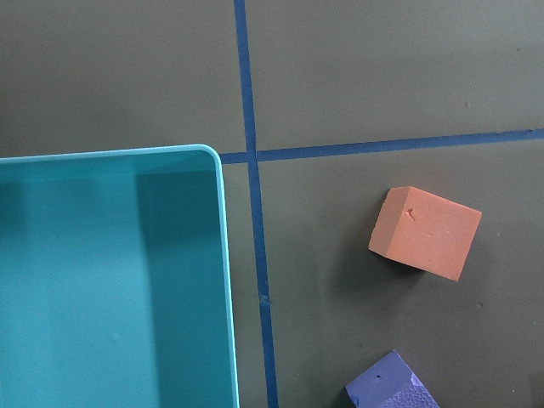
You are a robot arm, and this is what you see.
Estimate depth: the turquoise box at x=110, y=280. 36.7 cm
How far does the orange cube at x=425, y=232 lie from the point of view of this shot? 31.7 cm
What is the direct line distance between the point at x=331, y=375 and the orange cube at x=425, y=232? 16.8 cm
